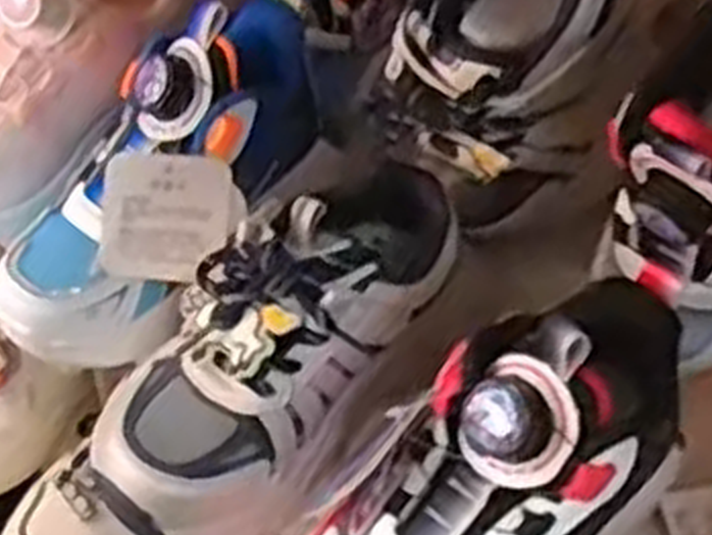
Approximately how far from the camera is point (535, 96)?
0.46m

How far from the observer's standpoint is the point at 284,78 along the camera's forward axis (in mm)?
529

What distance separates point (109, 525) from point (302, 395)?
0.880ft

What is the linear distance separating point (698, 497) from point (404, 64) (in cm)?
19.4

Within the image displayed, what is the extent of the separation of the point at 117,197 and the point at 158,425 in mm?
100

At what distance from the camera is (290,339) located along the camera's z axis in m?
0.44

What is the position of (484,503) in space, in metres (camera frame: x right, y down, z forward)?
(0.040, 0.079, 0.420)

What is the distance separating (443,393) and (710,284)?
0.355ft

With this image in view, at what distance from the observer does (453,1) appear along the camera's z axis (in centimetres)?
47.3

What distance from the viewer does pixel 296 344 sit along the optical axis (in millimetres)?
440

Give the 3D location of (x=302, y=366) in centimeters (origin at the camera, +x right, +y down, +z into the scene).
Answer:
(-2.1, 3.6, 44.6)

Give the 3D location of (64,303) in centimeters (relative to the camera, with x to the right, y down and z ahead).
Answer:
(-12.1, 1.5, 48.9)

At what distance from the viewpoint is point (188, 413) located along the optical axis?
1.467ft

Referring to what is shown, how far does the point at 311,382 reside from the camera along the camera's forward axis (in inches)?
17.74

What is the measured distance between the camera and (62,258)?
19.94 inches

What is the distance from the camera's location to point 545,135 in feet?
1.65
